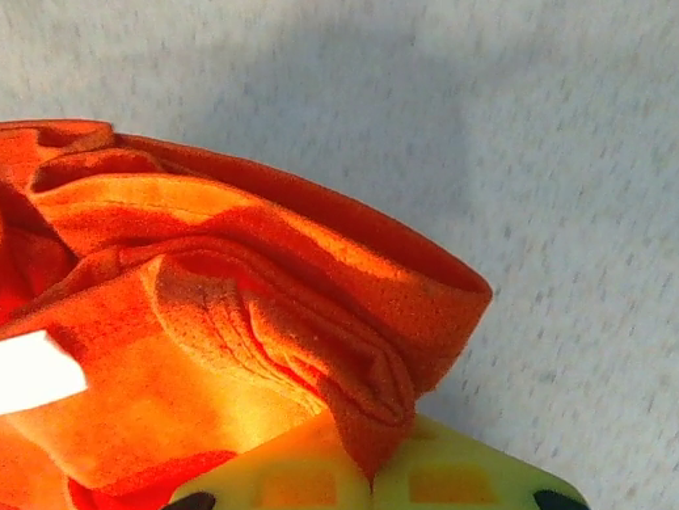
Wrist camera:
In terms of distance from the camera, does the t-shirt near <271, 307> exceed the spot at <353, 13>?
No
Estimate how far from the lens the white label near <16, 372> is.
105 mm
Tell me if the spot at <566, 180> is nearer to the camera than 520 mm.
Yes
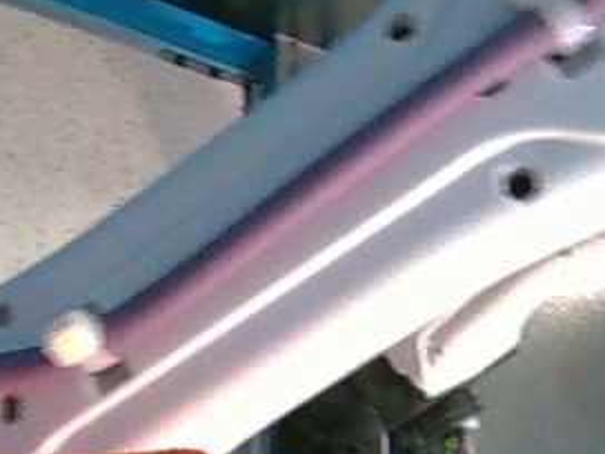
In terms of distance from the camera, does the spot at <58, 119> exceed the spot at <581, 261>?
Yes
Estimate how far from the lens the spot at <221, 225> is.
160 mm
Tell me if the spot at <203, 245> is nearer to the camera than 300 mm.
Yes
